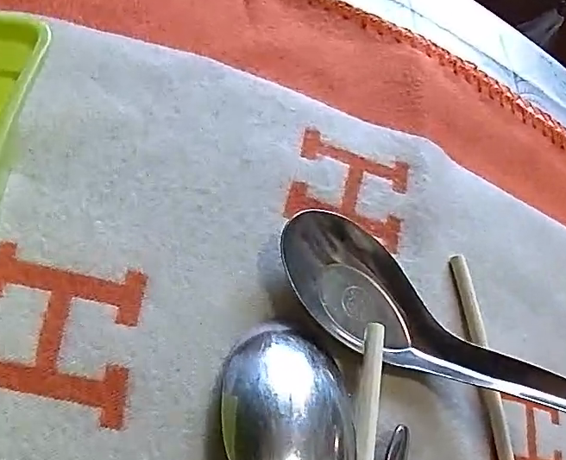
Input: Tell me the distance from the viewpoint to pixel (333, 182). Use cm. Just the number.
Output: 19.6
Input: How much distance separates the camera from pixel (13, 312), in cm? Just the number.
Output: 12.7
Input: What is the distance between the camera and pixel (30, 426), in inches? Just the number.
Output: 4.5
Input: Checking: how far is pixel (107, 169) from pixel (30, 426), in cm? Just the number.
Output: 8.1
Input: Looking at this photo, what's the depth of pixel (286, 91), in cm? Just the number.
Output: 21.1
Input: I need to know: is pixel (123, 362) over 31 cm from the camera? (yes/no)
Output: No.
